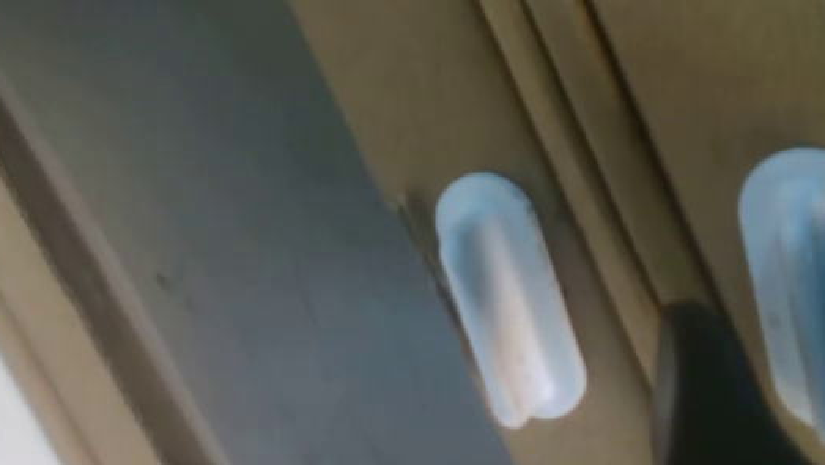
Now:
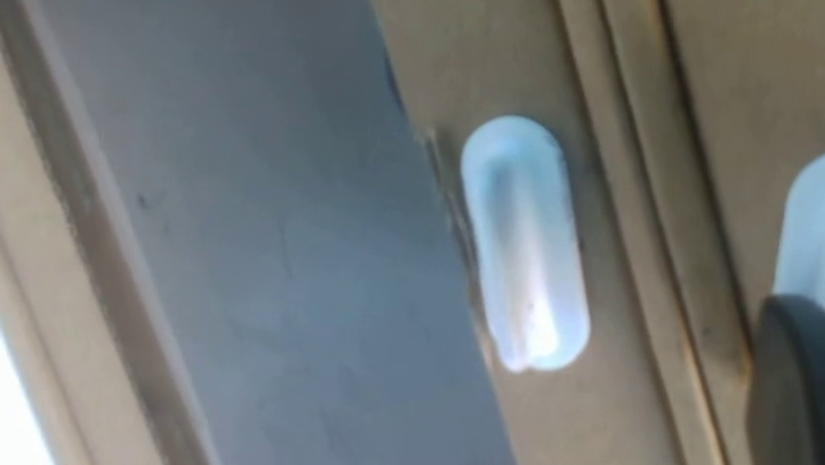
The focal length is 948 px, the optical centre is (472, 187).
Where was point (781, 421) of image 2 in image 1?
on the gripper
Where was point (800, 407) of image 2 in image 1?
on the gripper
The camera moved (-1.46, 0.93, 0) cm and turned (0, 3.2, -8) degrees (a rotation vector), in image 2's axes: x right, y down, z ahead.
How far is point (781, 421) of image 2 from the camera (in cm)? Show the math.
In image 1: it moves with the camera, so can't triangulate
Estimated depth ≈ 10.7 cm
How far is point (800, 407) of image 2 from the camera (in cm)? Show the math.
In image 1: it moves with the camera, so can't triangulate
Estimated depth ≈ 9.7 cm
